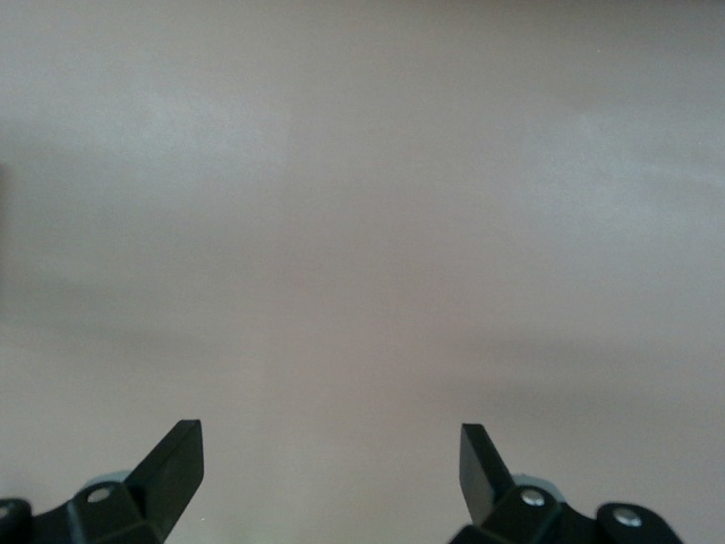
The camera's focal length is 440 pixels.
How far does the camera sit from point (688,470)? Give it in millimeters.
597 millimeters.
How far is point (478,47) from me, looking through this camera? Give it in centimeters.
53.4 centimeters.
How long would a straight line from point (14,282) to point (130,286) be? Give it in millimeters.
159 millimeters.
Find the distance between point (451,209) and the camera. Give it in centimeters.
55.9 centimeters.
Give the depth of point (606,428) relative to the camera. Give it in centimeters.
59.2 centimeters.
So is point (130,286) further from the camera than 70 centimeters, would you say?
Nope.
